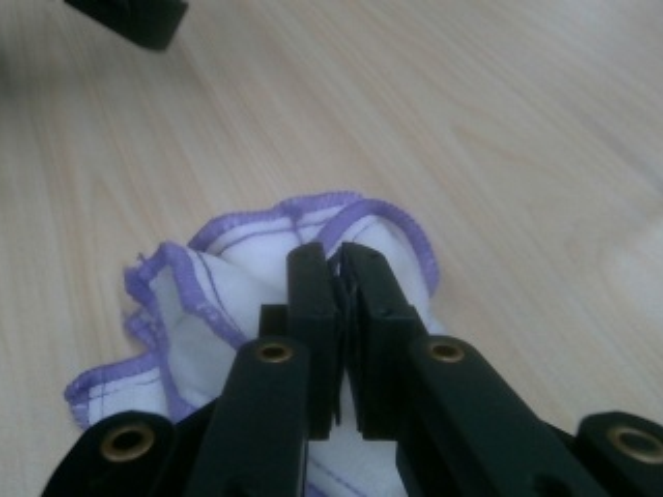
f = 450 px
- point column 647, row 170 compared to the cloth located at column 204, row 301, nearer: cloth located at column 204, row 301
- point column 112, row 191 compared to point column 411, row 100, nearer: point column 112, row 191
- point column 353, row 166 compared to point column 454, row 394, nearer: point column 454, row 394
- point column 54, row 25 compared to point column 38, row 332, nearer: point column 38, row 332
